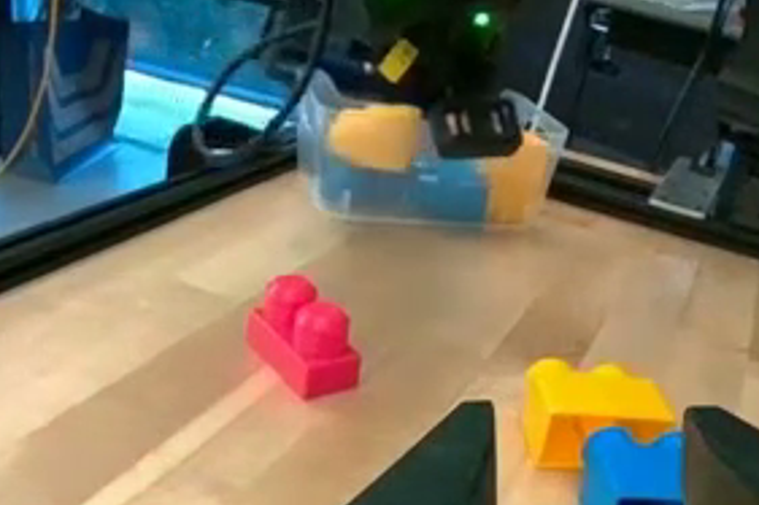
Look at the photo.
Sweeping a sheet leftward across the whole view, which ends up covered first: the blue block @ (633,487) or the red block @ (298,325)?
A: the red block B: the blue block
B
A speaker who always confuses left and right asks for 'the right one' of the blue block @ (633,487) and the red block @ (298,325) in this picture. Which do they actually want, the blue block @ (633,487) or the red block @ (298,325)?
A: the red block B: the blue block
A
